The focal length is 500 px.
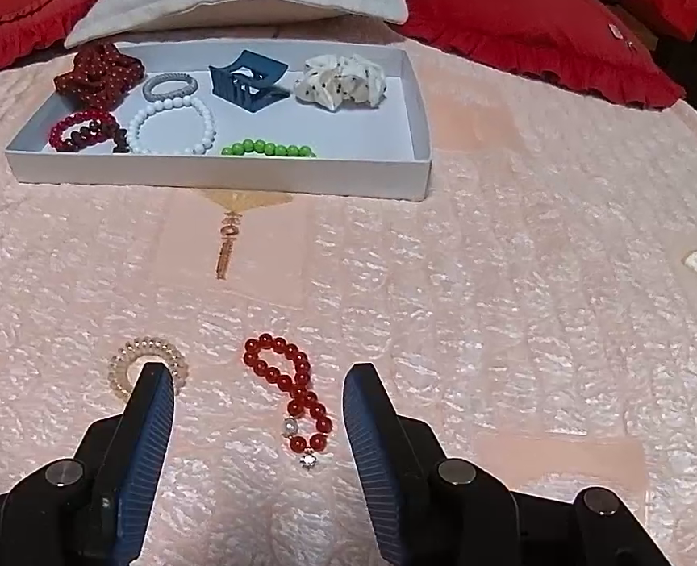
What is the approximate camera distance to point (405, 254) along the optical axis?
1.035 ft

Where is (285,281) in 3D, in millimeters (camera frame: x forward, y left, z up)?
(294, 37, 1)

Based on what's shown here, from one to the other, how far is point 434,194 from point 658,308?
0.186m

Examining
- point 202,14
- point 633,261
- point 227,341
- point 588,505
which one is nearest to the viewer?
point 588,505

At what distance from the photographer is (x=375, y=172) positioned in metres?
0.335

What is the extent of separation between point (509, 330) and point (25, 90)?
550 mm

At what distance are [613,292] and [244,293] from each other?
244mm

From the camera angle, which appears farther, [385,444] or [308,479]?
[308,479]

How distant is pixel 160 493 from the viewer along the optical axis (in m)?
0.203

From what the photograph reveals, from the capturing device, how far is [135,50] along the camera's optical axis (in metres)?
0.459

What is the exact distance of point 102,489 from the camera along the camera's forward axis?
0.071 metres

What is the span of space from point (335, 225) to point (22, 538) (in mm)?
289

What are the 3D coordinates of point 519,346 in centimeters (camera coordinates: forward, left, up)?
(27.4, -9.9, -3.7)

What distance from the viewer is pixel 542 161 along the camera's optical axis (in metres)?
0.401

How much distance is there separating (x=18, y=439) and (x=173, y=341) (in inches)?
4.02

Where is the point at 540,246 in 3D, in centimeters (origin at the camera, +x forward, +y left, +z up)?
(33.1, -13.6, 2.4)

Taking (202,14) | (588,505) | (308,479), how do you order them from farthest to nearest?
(202,14) → (308,479) → (588,505)

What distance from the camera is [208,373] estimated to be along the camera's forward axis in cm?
24.8

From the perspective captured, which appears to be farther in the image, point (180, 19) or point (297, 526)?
point (180, 19)

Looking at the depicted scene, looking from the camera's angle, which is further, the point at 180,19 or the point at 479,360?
the point at 180,19

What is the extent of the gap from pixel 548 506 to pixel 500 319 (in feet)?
0.700

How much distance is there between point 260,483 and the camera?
0.697ft

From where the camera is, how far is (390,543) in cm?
7.6
